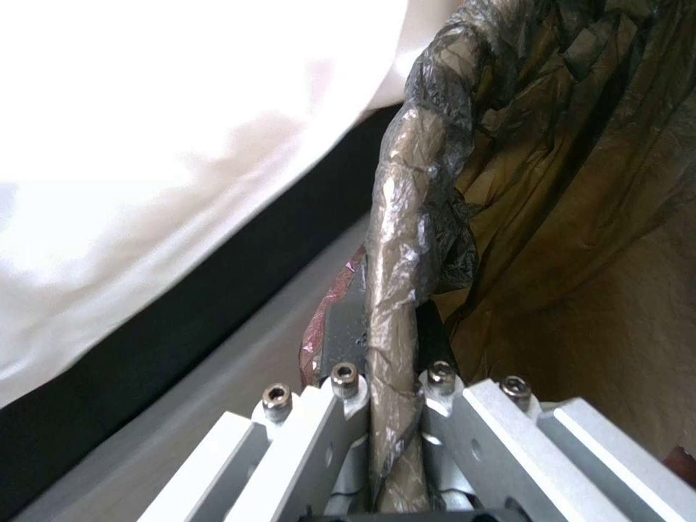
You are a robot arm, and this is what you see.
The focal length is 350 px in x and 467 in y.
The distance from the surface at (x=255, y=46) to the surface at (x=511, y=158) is 28.4 cm.
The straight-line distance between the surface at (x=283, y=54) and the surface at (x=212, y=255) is 19.0 cm.
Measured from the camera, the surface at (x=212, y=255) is 41.9 cm away.
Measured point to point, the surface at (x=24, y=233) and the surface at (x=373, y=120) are 43.3 cm apart.
